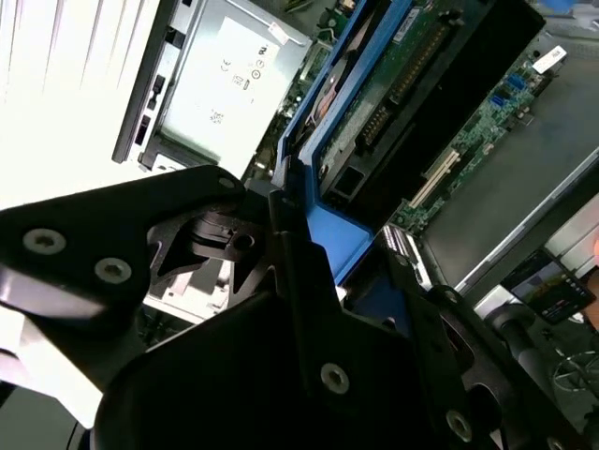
- If you measured straight from the disk at column 374, row 104 to the spot at column 93, row 256 with a ruler, what would you get, in millimetres?
- 100 millimetres
- Where along the depth axis is the disk at column 374, row 104, counting from the camera, in millimetres?
- 128 millimetres
- Taking 200 millimetres as the threshold, is the spot at column 303, row 331 beyond it from the camera? (Y/N)
- N
- Which is closer to where the photo was taken from, the spot at column 182, row 351 or the spot at column 466, row 290?
- the spot at column 182, row 351
- The spot at column 311, row 316 closer than 34 millimetres to the lens? (Y/N)
- N
- In terms of distance from the camera, does the spot at column 138, row 361 exceed the spot at column 402, row 217? (Y/N)
- N
- Depth reading at the spot at column 93, row 256, in millimetres?
- 69 millimetres
- Calculate the distance from the spot at column 138, row 361 to the spot at column 402, row 217. (in millimetres)
- 466 millimetres
